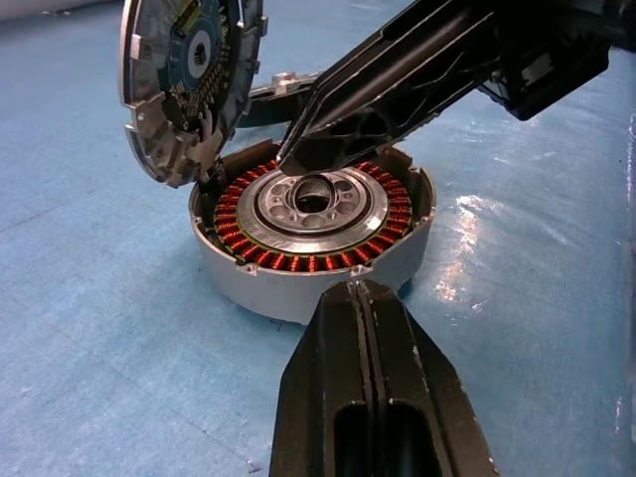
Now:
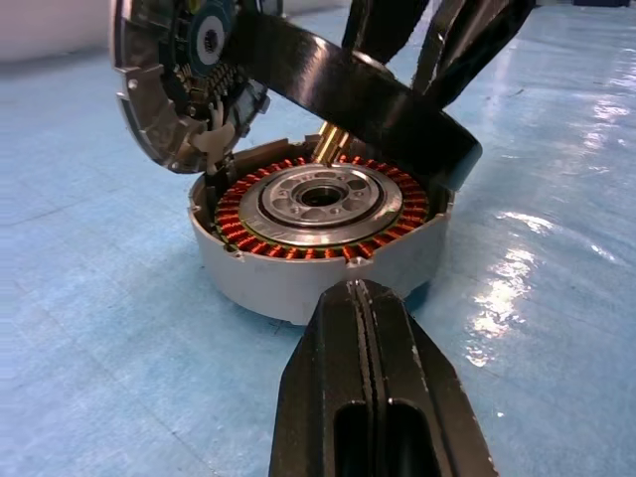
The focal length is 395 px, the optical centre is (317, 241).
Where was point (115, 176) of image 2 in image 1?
[90, 174]
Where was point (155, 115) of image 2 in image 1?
[157, 139]
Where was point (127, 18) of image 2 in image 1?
[135, 58]
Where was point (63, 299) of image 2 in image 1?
[68, 312]
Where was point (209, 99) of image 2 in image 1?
[198, 110]
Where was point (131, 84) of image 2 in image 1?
[140, 118]
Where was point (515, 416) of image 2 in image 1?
[491, 388]
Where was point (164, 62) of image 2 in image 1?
[163, 87]
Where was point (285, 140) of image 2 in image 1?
[269, 141]
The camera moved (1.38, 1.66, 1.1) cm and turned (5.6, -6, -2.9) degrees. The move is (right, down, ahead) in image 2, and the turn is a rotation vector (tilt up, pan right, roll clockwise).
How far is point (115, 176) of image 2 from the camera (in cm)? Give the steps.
Match in image 1: (90, 174)
Lens distortion: small
Corrected for the turn = (90, 174) rotated by (-5.6, 6, 2.9) degrees = (147, 206)
Disparity in x = 147 - 115 = 32 px
Pixels from centre = 147 - 317 = -170 px
Depth = (focal length * move right - pixels from centre * move ahead) / disparity = (395 * 1.38 - (-170) * 1.1) / 32 = (545.1 - (-187)) / 32 = 732.1 / 32 = 22.9 cm
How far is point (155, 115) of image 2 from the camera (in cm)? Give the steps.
Match in image 1: (157, 139)
Lens distortion: small
Corrected for the turn = (157, 139) rotated by (-5.6, 6, 2.9) degrees = (210, 176)
Disparity in y = 176 - 115 = 61 px
Pixels from centre = 176 - 241 = -65 px
Depth = (focal length * move down - pixels from centre * move ahead) / disparity = (395 * 1.66 - (-65) * 1.1) / 61 = (655.7 - (-71.5)) / 61 = 727.2 / 61 = 11.9 cm
